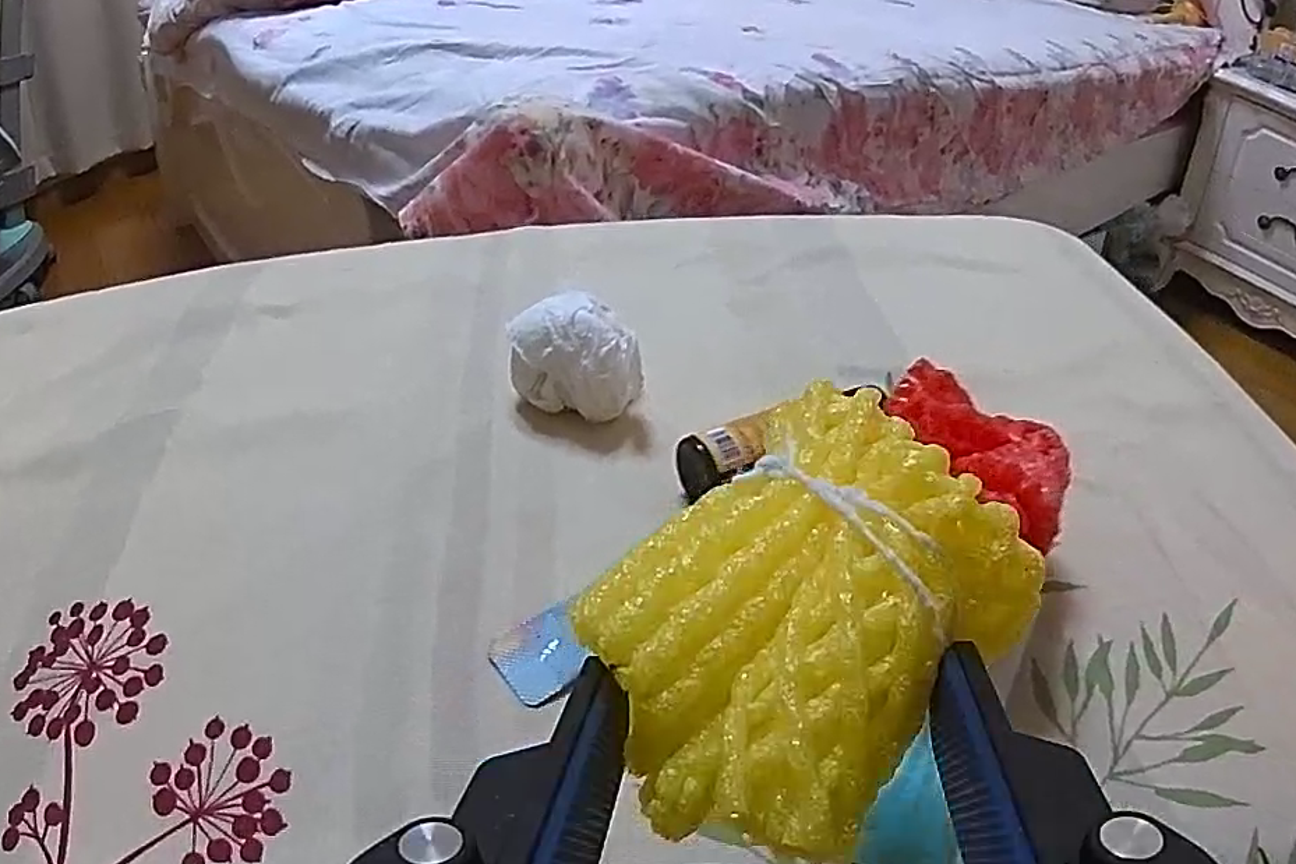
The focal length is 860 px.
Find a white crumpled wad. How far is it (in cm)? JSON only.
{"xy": [575, 356], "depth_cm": 26.9}
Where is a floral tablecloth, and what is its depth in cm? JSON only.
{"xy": [209, 507], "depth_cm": 23.4}
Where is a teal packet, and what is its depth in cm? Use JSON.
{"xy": [907, 828], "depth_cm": 17.7}
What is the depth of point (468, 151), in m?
0.49
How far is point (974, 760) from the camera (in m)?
0.09
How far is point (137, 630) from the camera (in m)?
0.19
